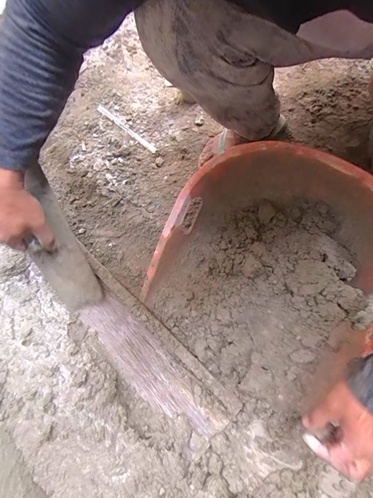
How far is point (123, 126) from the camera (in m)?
0.682
